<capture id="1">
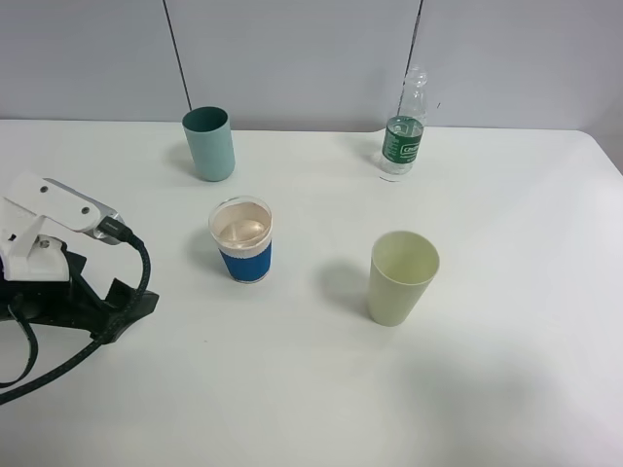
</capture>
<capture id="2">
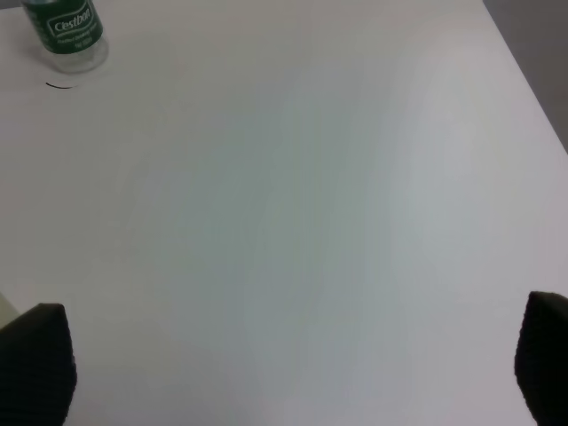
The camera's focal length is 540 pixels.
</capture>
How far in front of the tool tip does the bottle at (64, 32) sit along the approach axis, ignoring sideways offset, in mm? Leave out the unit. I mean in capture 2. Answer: 384
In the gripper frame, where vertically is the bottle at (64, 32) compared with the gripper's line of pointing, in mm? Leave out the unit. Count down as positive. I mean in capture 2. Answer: -37
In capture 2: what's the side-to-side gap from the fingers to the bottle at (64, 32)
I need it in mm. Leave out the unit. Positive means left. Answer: +175
